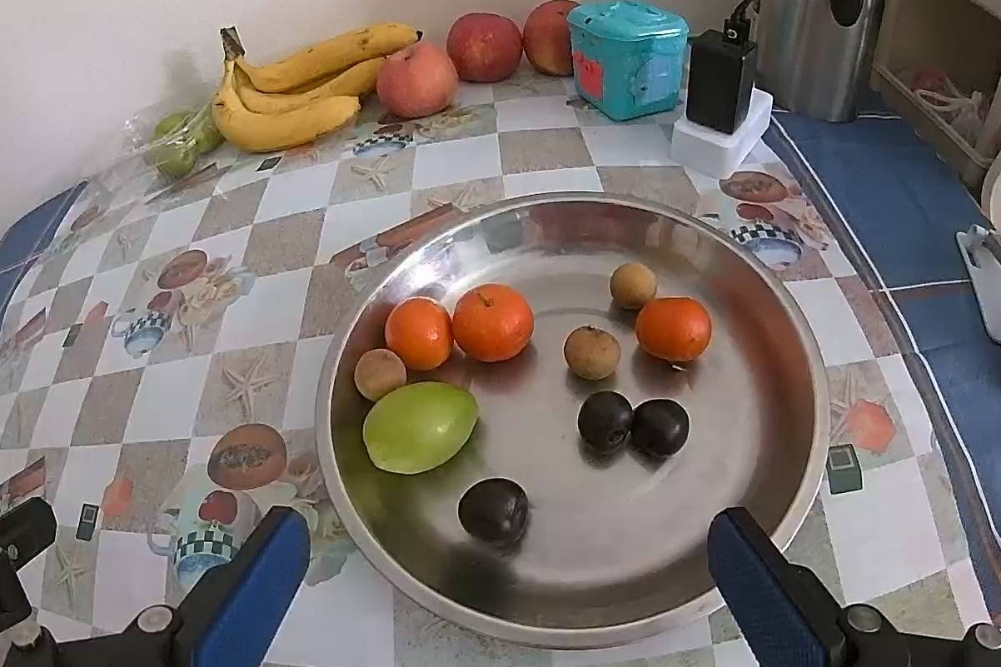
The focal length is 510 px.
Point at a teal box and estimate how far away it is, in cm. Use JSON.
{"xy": [625, 57], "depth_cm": 32.5}
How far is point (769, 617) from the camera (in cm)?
7.6
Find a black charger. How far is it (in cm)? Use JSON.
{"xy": [719, 82], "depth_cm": 27.9}
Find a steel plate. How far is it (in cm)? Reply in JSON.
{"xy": [773, 315], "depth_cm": 22.8}
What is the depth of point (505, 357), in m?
0.251
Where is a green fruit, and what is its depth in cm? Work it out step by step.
Pixel: (421, 426)
Endpoints: (364, 445), (478, 407)
Size in the image = √((478 − 364)² + (445 − 407)²) = 120 px
True size ≈ 5.4 cm
Distance = focal length × true size ÷ size in the image = 510 × 5.4 ÷ 120 = 22.9 cm
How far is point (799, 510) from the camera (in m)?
0.170
